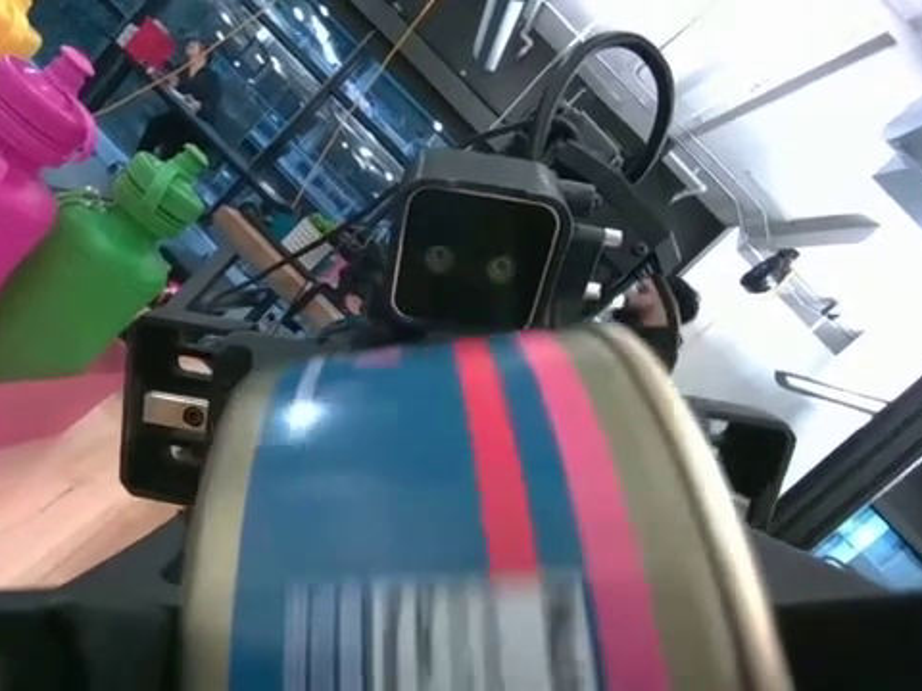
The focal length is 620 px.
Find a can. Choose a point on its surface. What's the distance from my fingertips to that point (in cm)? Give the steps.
Where the fingertips would meet: at (428, 460), depth ~ 11.0 cm
Can: at (467, 528), depth ~ 5.4 cm
Ahead = object depth - fingertip depth = 5.4 - 11.0 = -5.6 cm
Right of the fingertips ~ -0.2 cm
Down from the fingertips ~ -0.4 cm
Straight-line distance = sqrt(ahead**2 + right**2 + down**2) = sqrt((-5.6)**2 + (-0.2)**2 + (-0.4)**2) = 5.6 cm
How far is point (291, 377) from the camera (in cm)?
7.5
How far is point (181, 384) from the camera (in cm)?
18.7
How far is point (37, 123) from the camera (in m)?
0.278
